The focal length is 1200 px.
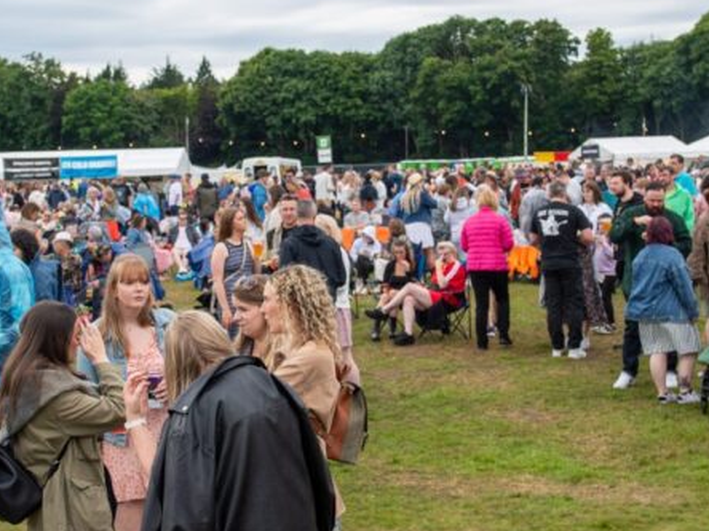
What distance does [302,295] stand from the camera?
179 inches

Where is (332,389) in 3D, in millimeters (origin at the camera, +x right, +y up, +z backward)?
(-80, -464, -4471)

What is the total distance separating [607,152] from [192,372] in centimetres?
5004

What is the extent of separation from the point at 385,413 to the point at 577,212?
3240 millimetres

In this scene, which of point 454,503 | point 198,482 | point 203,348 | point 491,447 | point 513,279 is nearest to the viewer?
point 198,482

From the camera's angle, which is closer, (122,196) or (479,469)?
(479,469)

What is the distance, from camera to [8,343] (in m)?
8.98

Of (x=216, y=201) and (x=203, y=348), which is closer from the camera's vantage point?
(x=203, y=348)

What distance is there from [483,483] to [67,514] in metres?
4.31

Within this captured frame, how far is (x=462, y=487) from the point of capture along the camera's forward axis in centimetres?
837

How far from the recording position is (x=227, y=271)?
9.90 meters

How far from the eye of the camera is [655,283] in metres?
10.2

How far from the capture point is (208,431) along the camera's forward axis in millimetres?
3447

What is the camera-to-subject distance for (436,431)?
10172 mm

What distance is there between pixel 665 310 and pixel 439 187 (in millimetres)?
9491

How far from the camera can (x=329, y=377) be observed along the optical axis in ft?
14.7

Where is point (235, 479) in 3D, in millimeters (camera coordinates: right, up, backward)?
(-337, -608, -3416)

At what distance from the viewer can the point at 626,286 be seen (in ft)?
39.9

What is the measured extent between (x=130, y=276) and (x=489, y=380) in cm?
712

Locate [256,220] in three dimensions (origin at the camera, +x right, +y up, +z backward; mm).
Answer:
(-1501, 683, -18716)

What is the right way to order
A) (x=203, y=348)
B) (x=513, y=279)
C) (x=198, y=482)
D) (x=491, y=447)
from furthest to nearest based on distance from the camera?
(x=513, y=279), (x=491, y=447), (x=203, y=348), (x=198, y=482)

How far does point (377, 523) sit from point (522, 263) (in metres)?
12.4

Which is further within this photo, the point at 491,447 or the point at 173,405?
the point at 491,447
